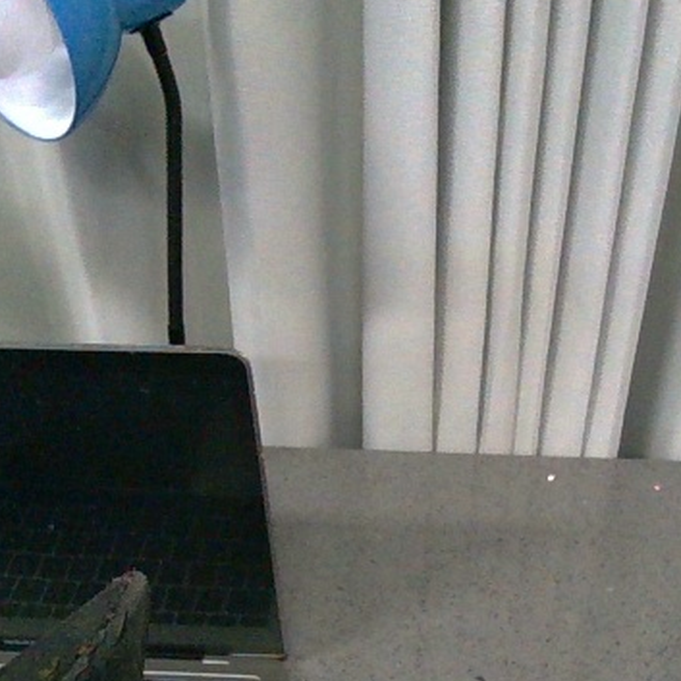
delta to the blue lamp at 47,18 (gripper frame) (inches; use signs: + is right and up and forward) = -6.6, 2.2, 12.6
